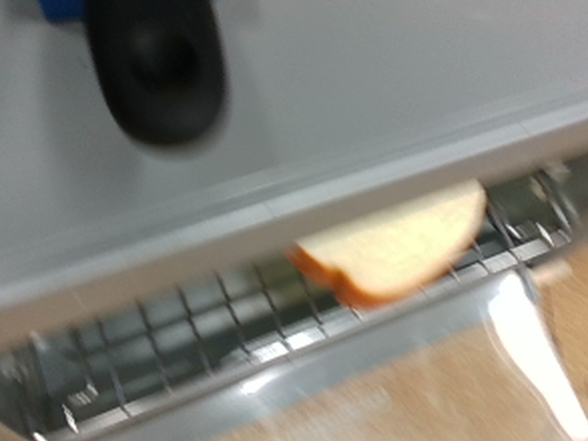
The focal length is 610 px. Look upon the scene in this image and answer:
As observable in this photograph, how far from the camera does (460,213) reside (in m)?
0.29

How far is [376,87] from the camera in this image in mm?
194

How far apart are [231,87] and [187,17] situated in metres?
0.07

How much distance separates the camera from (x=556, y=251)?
1.129 feet

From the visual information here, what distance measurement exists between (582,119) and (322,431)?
0.726 ft

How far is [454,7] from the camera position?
8.26 inches

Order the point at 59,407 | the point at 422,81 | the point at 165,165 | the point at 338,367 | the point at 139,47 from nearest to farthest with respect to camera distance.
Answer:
the point at 139,47 < the point at 165,165 < the point at 422,81 < the point at 59,407 < the point at 338,367

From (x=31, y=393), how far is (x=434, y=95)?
200 mm

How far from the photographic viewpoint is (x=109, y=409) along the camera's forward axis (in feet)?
0.86

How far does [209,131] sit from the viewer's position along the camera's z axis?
115 mm

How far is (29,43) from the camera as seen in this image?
180 mm

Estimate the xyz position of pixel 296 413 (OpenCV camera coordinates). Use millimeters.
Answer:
(1, 108, 343)

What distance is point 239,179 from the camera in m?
0.18

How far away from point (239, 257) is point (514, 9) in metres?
0.13

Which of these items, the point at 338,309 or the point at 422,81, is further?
the point at 338,309

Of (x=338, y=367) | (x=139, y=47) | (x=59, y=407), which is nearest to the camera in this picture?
(x=139, y=47)

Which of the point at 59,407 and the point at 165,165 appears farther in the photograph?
the point at 59,407

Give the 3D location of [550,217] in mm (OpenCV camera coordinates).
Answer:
(136, -2, 325)

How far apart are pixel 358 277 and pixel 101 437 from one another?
153 millimetres

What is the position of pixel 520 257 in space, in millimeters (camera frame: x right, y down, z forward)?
(116, 19, 313)

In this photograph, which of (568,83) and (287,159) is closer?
(287,159)

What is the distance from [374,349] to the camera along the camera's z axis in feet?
1.16
